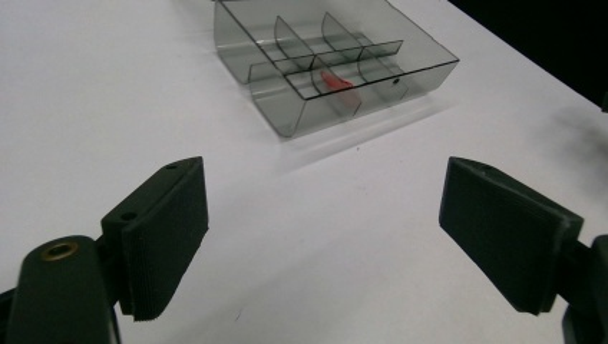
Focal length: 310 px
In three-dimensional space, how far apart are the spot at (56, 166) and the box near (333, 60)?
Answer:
21.7 centimeters
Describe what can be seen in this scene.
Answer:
Two dark gripper fingers reach in from the left and right over a plain white surface. Beyond them sits a clear, smoky plastic tray with dividers, with a small reddish object visible in it. A black area fills the upper right corner.
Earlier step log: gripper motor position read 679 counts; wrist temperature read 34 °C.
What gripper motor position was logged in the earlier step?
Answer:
679 counts
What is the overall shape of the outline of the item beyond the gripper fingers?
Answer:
It is roughly rectangular.
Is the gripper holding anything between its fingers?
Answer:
No, the space between the fingers is empty.
